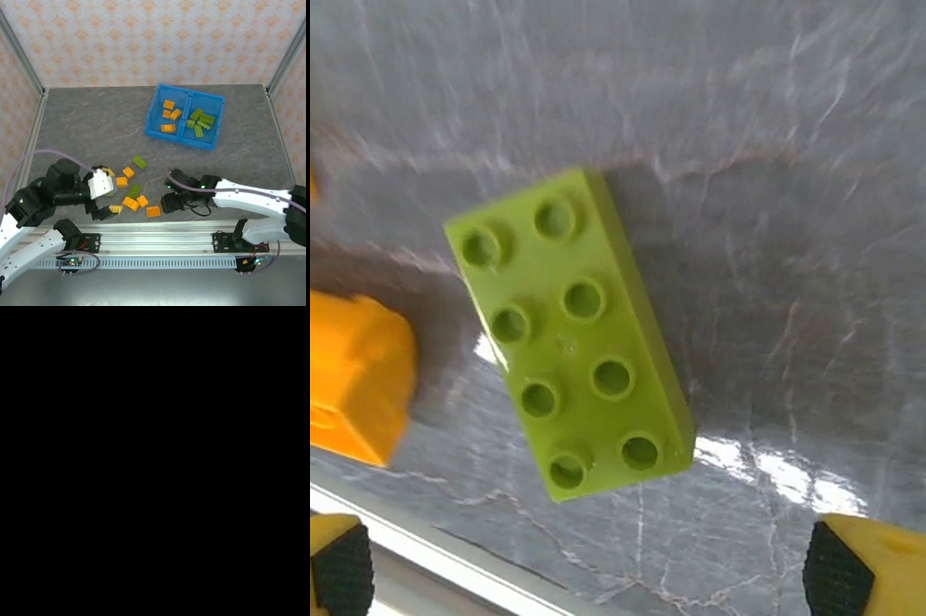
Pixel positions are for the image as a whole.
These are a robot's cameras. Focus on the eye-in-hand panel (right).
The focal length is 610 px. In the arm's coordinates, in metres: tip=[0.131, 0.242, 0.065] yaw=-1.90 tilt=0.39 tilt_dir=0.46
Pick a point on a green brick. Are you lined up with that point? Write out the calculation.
Green brick: at (571, 337)
Spot straight below the gripper: (629, 464)
Error right in the image ~ -0.011 m
Error up in the image ~ 0.026 m
Image right, in the arm's axes = (cos(yaw), sin(yaw)) = (cos(-1.90), sin(-1.90)) = (-0.323, -0.946)
Image up, in the arm's axes = (-sin(yaw), cos(yaw)) = (0.946, -0.323)
Move = error right * image right + error up * image up = -0.011 * (-0.323, -0.946) + 0.026 * (0.946, -0.323) = (0.028, 0.002) m
Target = tip + move = (0.131, 0.242) + (0.028, 0.002) = (0.159, 0.244) m
Length of the move = sqrt(0.028**2 + 0.002**2) = 0.028 m
Lined up (within 0.02 m)? 0.028 >= 0.02, so no
